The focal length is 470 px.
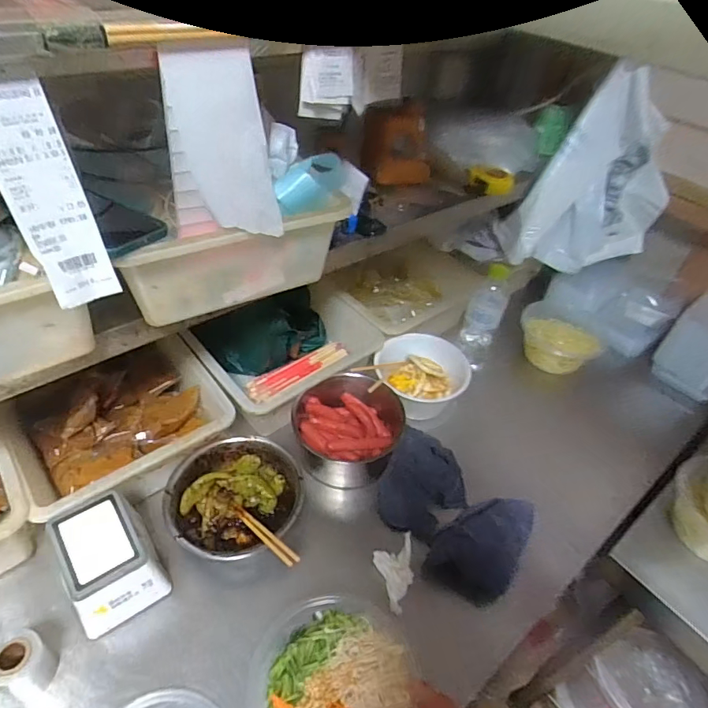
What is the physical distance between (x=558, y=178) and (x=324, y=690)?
0.911 m

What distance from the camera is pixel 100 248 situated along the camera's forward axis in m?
0.414

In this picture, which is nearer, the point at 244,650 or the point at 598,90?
the point at 244,650

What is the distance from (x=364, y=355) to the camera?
840 mm

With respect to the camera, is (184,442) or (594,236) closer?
(184,442)

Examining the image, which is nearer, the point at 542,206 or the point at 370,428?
the point at 370,428

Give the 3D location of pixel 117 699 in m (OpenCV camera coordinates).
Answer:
(-0.264, 0.386, 0.528)

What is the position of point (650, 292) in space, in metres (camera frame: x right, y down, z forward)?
(0.629, -0.129, 1.002)

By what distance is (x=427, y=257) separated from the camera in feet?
3.525

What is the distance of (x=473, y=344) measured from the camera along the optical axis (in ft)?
3.113

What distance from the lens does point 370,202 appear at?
0.693m

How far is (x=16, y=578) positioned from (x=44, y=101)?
0.578 meters

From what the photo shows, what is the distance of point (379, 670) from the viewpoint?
483mm

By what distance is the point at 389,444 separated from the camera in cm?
75.7

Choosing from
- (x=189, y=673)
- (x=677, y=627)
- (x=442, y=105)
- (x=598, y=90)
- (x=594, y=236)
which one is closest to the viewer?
(x=189, y=673)

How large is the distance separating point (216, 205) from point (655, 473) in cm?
79.2

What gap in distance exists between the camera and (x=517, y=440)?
1.013m

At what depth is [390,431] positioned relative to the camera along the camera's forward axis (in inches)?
30.32

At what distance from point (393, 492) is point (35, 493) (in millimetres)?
483

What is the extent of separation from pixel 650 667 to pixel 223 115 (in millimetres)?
1193

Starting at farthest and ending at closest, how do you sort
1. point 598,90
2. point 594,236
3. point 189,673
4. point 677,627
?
point 594,236
point 598,90
point 677,627
point 189,673

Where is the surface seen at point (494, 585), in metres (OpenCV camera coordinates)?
(0.186, 0.305, 0.624)

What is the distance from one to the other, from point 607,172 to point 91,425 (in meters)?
1.014
